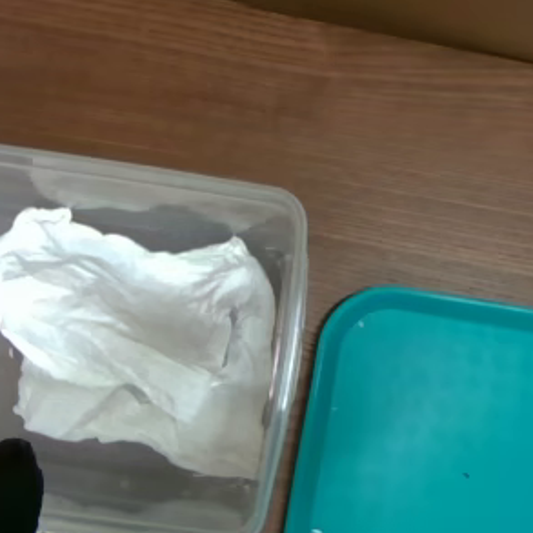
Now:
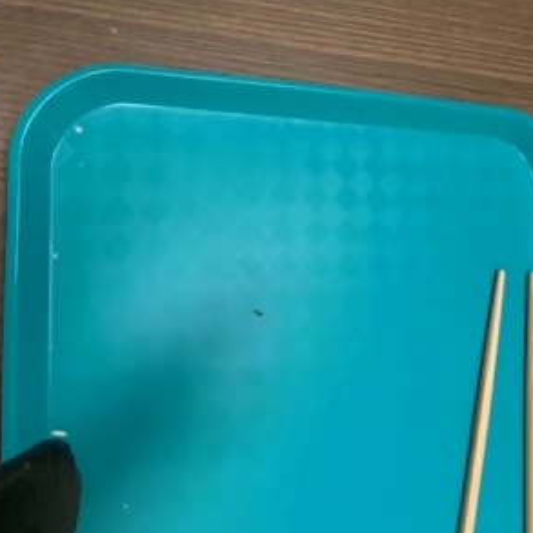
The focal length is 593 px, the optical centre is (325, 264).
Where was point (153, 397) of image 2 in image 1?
[381, 522]
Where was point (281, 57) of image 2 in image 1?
[509, 281]
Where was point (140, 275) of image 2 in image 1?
[386, 431]
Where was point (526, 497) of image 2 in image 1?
out of view
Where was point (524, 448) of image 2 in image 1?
out of view
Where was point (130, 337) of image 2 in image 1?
[372, 474]
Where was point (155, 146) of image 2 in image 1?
[409, 340]
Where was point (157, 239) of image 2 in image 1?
[401, 407]
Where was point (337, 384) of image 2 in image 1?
out of view
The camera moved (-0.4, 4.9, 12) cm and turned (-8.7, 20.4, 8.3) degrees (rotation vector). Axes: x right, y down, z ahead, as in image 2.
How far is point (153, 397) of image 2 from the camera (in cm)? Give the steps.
Match in image 1: (381, 522)
Lens distortion: small
With the camera's turn undone = (381, 522) rotated by (8.7, -20.4, -8.3) degrees = (199, 429)
Shift in x = 199 - 153 = 46 px
Pixels from centre = 199 - 325 = -126 px
Depth = (focal length × move right - pixels from centre × move ahead) / shift = (593 × (-0.4) - (-126) × 12) / 46 = (-237.2 - (-1512)) / 46 = 1274.8 / 46 = 27.7 cm
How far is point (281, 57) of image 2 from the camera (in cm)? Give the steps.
Match in image 1: (509, 281)
Lens distortion: small
With the camera's turn undone = (509, 281) rotated by (8.7, -20.4, -8.3) degrees = (287, 180)
Shift in y = 180 - 57 = 123 px
Pixels from centre = 180 - 264 = -84 px
Depth = (focal length × move down - pixels from centre × move ahead) / shift = (593 × 4.9 - (-84) × 12) / 123 = (2905.7 - (-1008)) / 123 = 3913.7 / 123 = 31.8 cm
